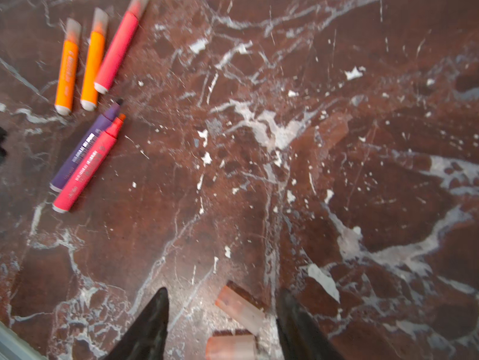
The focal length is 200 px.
> Identify the one nearer the gripper fingertips: the orange pen at (65, 88) or the purple marker pen at (105, 119).
The purple marker pen
> What planar nudge makes the fingers point straight at the pink pen at (129, 24)? Use inches. Write numbers in words.
Left by four inches, then up by five inches
> Do you know how far the fingertips are from the red pen at (91, 161)? Use inches. Write numbers in words.
Eight inches
